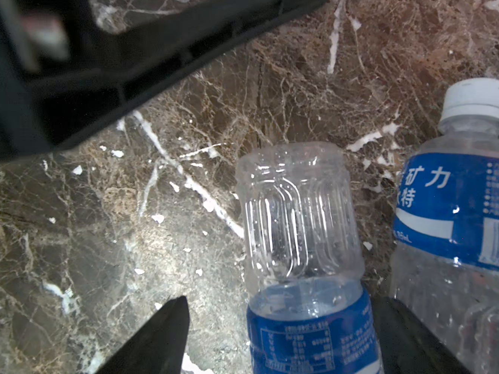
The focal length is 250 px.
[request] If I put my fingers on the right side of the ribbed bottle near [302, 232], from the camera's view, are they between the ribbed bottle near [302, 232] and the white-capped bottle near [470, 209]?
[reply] Yes
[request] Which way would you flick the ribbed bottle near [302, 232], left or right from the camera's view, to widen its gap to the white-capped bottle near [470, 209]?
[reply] Left
